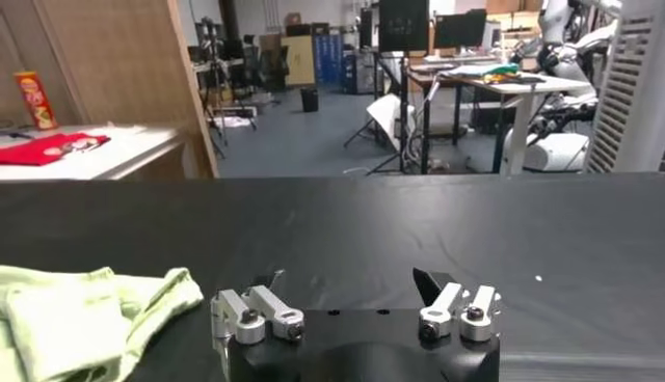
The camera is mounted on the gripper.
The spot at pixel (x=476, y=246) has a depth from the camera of 42.4 centimeters.
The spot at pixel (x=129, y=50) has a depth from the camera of 136.7 centimeters.
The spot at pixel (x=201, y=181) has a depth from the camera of 68.5 centimeters.
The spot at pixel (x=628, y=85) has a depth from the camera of 99.2 centimeters.
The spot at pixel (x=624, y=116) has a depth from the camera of 100.6 centimeters.
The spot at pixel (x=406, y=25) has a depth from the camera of 197.4 centimeters.
